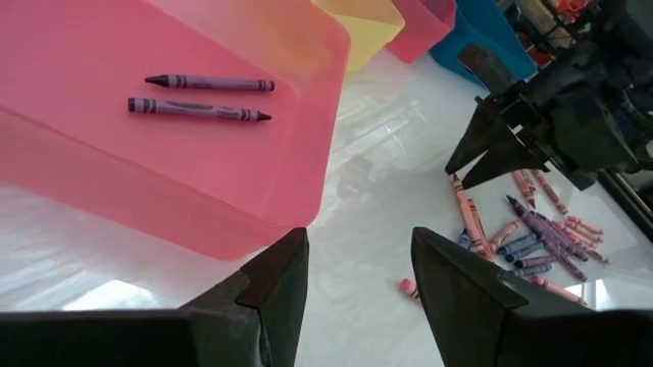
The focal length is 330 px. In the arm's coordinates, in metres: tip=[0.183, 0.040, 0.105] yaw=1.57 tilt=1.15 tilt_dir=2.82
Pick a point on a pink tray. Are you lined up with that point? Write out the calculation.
Pink tray: pixel (209, 184)
Where the gripper would land if lowered straight down: (239, 323)
Error right in the image ≈ -0.035 m
Error up in the image ≈ 0.075 m
Image right, in the arm's axes = (cos(yaw), sin(yaw)) = (cos(1.57), sin(1.57)) = (0.001, 1.000)
Image up, in the arm's axes = (-sin(yaw), cos(yaw)) = (-1.000, 0.001)
Move = error right * image right + error up * image up = -0.035 * (0.001, 1.000) + 0.075 * (-1.000, 0.001) = (-0.075, -0.035) m
Goal = tip + move = (0.183, 0.040) + (-0.075, -0.035) = (0.108, 0.005) m
Length of the move = sqrt((-0.075)^2 + (-0.035)^2) = 0.083 m
Lined up (within 0.02 m)? 0.083 >= 0.02, so no
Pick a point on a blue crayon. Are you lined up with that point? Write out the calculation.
Blue crayon: pixel (524, 241)
Where the gripper would land if lowered straight down: (239, 323)
Error right in the image ≈ 0.311 m
Error up in the image ≈ 0.139 m
Image right, in the arm's axes = (cos(yaw), sin(yaw)) = (cos(1.57), sin(1.57)) = (0.001, 1.000)
Image up, in the arm's axes = (-sin(yaw), cos(yaw)) = (-1.000, 0.001)
Move = error right * image right + error up * image up = 0.311 * (0.001, 1.000) + 0.139 * (-1.000, 0.001) = (-0.139, 0.311) m
Goal = tip + move = (0.183, 0.040) + (-0.139, 0.311) = (0.044, 0.351) m
Length of the move = sqrt((-0.139)^2 + 0.311^2) = 0.341 m
Lined up (within 0.02 m)? 0.341 >= 0.02, so no
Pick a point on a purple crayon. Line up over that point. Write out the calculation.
Purple crayon: pixel (141, 105)
Where the gripper would land if lowered straight down: (239, 323)
Error right in the image ≈ -0.087 m
Error up in the image ≈ 0.107 m
Image right, in the arm's axes = (cos(yaw), sin(yaw)) = (cos(1.57), sin(1.57)) = (0.001, 1.000)
Image up, in the arm's axes = (-sin(yaw), cos(yaw)) = (-1.000, 0.001)
Move = error right * image right + error up * image up = -0.087 * (0.001, 1.000) + 0.107 * (-1.000, 0.001) = (-0.107, -0.087) m
Goal = tip + move = (0.183, 0.040) + (-0.107, -0.087) = (0.076, -0.047) m
Length of the move = sqrt((-0.107)^2 + (-0.087)^2) = 0.138 m
Lined up before the move (within 0.02 m)? 0.138 >= 0.02, so no
